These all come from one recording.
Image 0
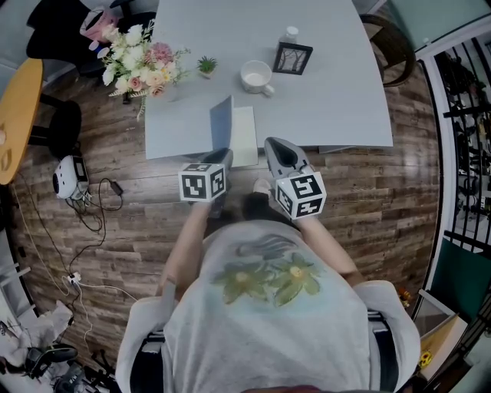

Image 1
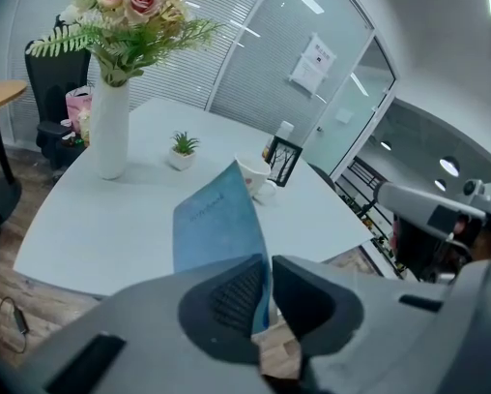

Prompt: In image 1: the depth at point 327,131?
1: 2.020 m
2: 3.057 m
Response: 1

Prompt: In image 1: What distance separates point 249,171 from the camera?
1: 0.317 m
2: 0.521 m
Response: 1

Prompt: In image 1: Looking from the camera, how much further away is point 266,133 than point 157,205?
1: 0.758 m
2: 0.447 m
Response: 1

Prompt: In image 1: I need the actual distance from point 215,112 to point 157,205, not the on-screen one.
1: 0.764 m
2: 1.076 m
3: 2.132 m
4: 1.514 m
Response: 2

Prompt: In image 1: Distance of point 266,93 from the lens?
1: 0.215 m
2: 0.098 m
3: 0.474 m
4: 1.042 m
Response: 4

